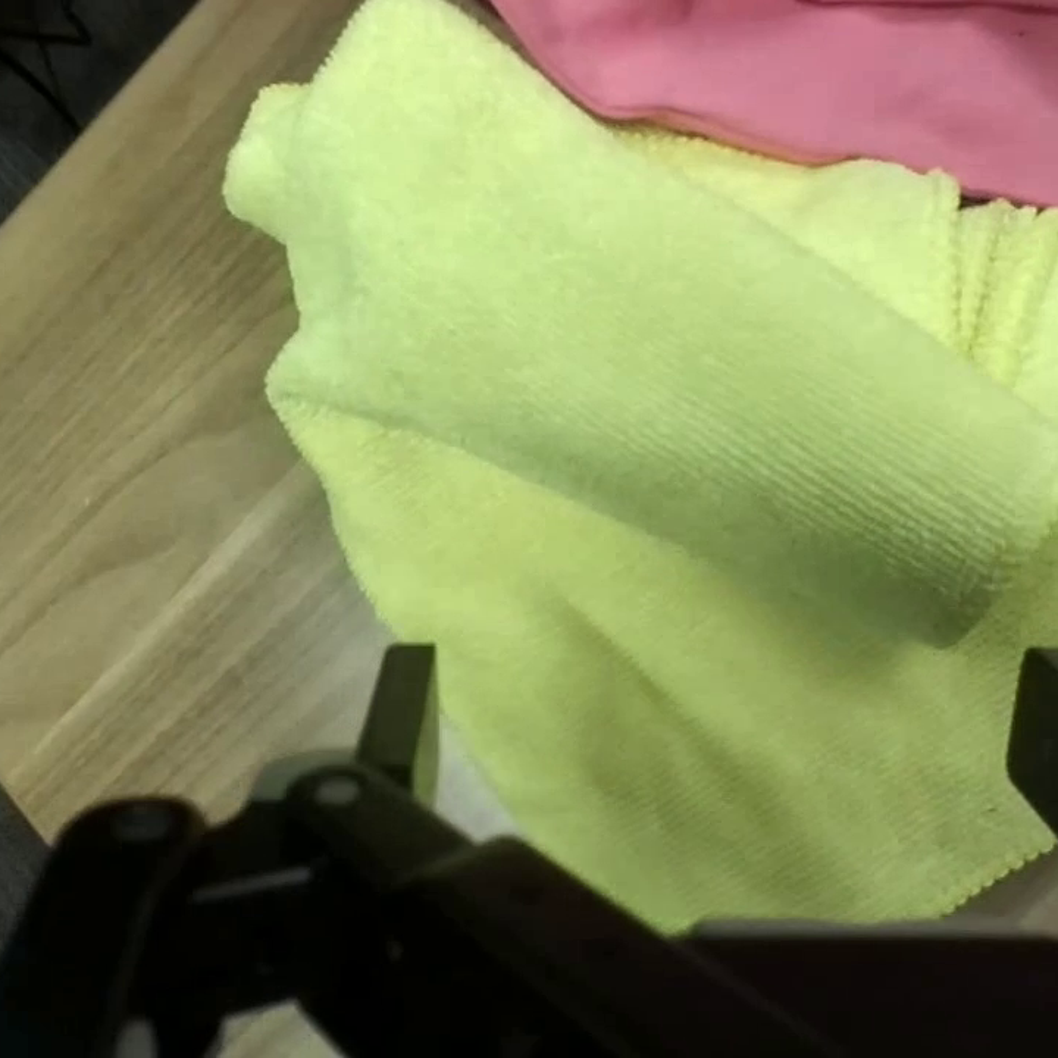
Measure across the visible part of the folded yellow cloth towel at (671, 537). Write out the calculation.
Real size ~ 15.1 cm
Endpoints: (460, 734), (1027, 208)
Size in the image = sqrt((1027 - 460)**2 + (734 - 208)**2) = 773 px
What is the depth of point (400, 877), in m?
0.094
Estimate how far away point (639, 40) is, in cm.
22.8
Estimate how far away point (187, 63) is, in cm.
26.7
